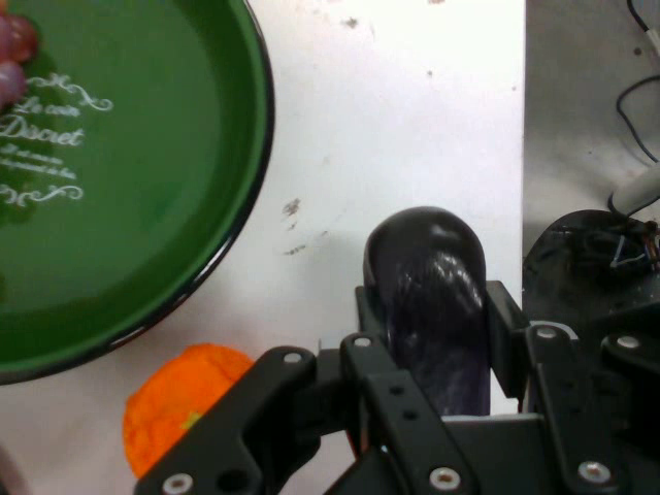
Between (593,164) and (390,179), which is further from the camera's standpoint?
(593,164)

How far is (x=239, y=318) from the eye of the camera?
268 mm

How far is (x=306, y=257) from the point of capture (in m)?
0.28

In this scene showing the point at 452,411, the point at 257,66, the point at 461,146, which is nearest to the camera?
the point at 452,411

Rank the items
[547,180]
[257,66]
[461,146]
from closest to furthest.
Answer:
[257,66] < [461,146] < [547,180]

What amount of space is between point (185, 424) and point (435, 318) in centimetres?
9.3

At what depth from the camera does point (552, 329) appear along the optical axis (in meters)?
0.15

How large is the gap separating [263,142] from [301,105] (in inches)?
1.81

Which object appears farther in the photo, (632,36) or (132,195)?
(632,36)

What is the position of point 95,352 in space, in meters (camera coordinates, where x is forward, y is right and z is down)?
(0.232, -0.087, 0.039)

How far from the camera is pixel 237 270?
0.27 meters

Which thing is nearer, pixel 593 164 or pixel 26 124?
pixel 26 124

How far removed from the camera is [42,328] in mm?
251

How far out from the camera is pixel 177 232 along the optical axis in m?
0.27

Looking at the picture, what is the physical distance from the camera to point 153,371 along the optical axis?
26.1cm

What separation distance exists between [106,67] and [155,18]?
1.27 inches

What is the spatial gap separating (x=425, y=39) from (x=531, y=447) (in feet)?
0.78

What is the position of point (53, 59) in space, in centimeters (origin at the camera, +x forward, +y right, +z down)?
(28.6, -12.6, -8.5)

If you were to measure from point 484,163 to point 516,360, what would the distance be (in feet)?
0.49

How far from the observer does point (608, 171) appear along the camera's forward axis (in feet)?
3.85

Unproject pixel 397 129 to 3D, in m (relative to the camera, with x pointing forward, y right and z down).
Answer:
(0.293, 0.031, -0.055)

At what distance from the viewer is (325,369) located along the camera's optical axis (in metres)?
0.15
